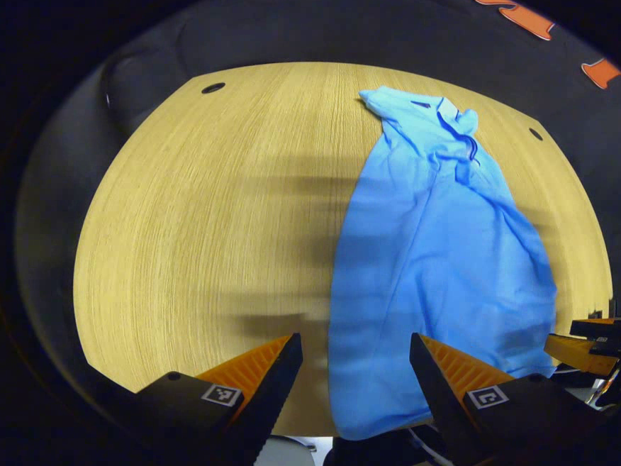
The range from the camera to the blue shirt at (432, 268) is 201 millimetres.
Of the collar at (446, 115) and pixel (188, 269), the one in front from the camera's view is pixel (188, 269).
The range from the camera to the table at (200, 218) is 246 millimetres.
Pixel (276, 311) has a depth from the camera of 199 millimetres.
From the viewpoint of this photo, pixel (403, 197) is 240 millimetres away.
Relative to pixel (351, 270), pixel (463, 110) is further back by 134 millimetres.
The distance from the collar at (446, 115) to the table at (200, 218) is 439 millimetres.
